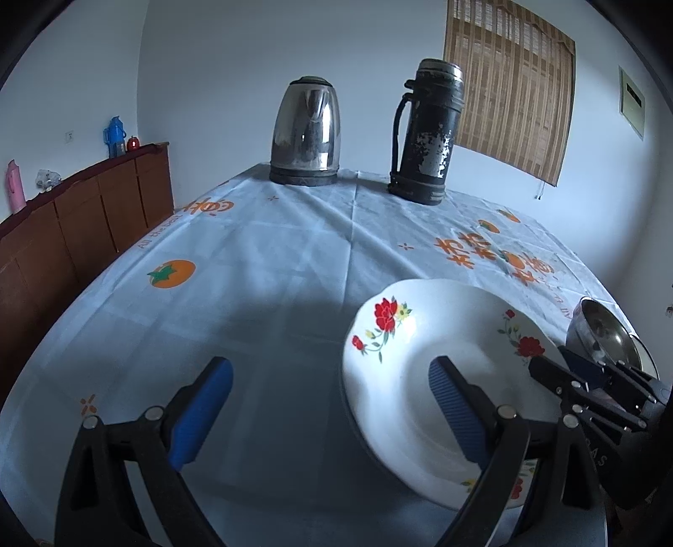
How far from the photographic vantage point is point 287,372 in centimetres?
17.0

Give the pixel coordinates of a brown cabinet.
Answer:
[84,219]

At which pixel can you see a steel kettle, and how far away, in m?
(305, 131), 0.457 m

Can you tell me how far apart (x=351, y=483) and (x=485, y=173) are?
203.5cm

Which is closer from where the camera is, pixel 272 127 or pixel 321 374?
pixel 321 374

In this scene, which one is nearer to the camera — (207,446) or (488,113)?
(207,446)

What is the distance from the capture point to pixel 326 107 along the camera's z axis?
0.434 m

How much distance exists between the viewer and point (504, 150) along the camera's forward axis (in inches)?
53.93

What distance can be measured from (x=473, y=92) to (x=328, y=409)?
2036 mm

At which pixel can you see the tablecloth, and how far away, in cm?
(253, 269), 25.9 cm

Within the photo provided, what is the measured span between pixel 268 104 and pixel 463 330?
192.5 cm

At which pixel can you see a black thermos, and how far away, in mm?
[427, 135], 425 mm

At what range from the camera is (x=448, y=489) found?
0.242 ft

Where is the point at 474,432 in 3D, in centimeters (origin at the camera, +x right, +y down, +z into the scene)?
(5.0, 5.0, 6.8)

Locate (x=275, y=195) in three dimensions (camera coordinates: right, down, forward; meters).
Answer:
(-0.099, -0.170, 0.446)

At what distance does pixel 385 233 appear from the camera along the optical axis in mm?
363

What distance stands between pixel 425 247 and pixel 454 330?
182 mm

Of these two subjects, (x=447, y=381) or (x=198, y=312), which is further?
(x=198, y=312)

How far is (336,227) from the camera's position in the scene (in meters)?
0.355

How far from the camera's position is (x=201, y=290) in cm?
22.6

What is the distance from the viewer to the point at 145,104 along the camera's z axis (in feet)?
4.734
